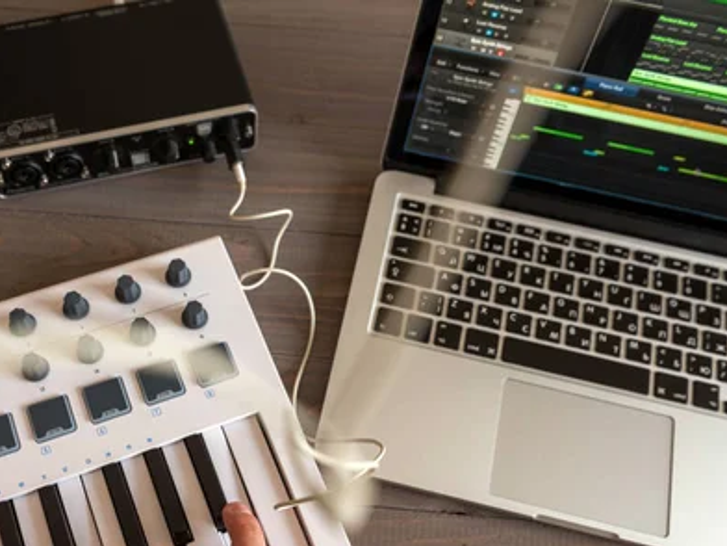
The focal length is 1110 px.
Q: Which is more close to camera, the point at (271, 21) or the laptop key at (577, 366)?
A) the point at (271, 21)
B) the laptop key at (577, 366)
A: B) the laptop key at (577, 366)
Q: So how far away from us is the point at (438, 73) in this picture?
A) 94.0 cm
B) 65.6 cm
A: B) 65.6 cm
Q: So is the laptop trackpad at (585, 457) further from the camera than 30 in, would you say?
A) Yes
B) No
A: B) No
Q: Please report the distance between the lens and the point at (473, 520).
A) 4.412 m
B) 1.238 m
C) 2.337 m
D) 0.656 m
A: D) 0.656 m
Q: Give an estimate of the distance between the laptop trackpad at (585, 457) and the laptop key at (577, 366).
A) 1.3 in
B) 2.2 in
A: B) 2.2 in
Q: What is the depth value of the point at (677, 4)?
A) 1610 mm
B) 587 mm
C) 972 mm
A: B) 587 mm
